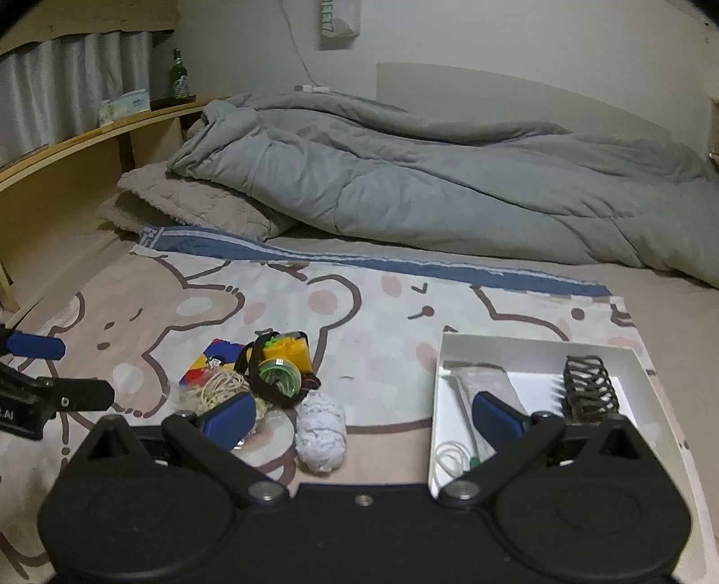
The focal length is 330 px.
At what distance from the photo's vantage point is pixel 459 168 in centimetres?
66.1

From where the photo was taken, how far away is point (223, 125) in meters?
0.590

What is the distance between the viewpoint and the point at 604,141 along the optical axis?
72.4 cm

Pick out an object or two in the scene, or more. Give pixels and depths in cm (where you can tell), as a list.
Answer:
- beige pillow [193,207]: 60.6 cm
- green bottle [178,77]: 88.0 cm
- grey packet [487,384]
- white tray [649,387]: 28.3 cm
- rumpled grey duvet [427,180]: 66.3 cm
- wooden shelf [76,144]

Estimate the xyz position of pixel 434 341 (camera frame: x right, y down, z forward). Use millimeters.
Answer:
(88, 37, 426)

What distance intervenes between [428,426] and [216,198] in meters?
0.601

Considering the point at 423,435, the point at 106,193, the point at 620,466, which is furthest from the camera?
the point at 106,193

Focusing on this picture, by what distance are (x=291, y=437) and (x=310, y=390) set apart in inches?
2.39

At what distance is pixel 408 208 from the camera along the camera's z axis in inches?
25.22

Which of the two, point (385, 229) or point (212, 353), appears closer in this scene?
point (212, 353)

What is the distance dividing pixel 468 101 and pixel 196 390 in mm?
1105

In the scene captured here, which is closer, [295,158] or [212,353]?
[212,353]

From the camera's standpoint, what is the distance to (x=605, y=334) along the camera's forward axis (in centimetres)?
41.7

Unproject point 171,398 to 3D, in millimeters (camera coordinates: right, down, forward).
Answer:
(-234, 103, 343)

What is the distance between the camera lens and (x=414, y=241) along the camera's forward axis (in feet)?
2.142

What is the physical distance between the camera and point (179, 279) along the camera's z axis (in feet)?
1.750

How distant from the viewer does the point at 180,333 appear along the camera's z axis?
0.439m

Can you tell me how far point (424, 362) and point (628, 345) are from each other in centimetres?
32.2
